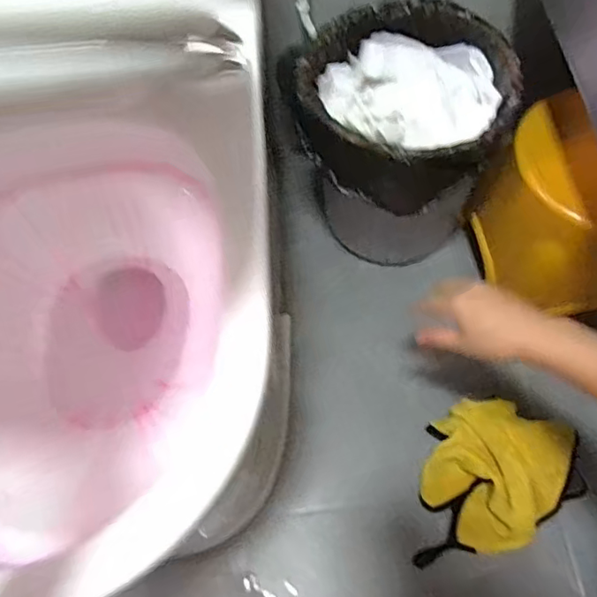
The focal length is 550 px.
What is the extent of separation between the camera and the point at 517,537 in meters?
0.65

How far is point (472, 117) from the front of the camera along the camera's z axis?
2.249ft

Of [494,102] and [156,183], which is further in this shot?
[494,102]

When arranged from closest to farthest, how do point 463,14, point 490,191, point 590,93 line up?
point 590,93
point 463,14
point 490,191

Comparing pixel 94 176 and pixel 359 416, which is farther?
pixel 359 416

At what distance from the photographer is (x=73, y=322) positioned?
613 mm

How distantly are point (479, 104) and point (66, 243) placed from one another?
52.8 cm

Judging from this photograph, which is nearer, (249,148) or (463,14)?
(249,148)

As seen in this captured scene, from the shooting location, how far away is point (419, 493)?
0.72 metres

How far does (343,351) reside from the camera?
2.609 ft

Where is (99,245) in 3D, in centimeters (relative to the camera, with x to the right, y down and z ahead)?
(-22.8, -6.0, 63.2)

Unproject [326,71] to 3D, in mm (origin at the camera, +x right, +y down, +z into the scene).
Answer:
(36, -289, 691)

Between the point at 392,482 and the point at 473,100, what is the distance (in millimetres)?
509

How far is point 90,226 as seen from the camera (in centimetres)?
62.7

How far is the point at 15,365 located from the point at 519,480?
0.57 m

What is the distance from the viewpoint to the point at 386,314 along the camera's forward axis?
0.82 m

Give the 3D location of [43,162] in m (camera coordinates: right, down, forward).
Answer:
(-0.276, -0.148, 0.597)

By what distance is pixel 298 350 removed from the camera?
0.81 m

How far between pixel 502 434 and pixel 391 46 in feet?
1.67

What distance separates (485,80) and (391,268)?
299 mm

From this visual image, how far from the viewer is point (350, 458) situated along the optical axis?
754mm

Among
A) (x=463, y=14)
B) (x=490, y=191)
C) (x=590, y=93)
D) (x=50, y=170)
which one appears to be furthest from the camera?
(x=490, y=191)

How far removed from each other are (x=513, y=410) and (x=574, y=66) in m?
0.41
